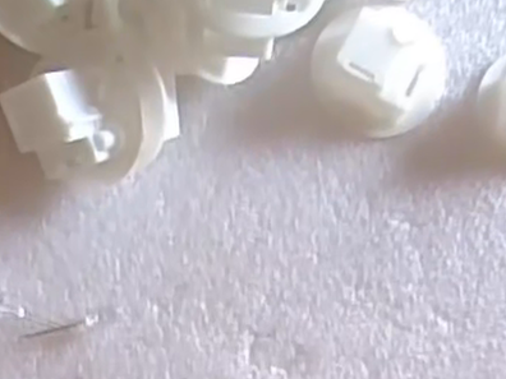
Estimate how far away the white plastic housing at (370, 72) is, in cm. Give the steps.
Edge pixels: (309, 72), (446, 72)
Physical span ≈ 3.4 cm
Apparent span = 446 − 309 = 137 px
Focal length ≈ 920 px
Depth = focal length × physical span ÷ apparent span = 920 × 3.4 ÷ 137 = 22.8 cm
